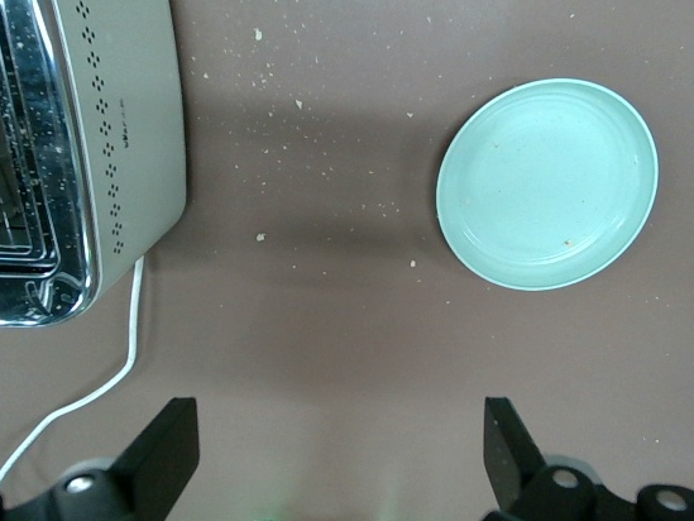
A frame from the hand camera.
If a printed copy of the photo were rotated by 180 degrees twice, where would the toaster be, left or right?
left

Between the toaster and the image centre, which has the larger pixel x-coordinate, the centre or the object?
the centre

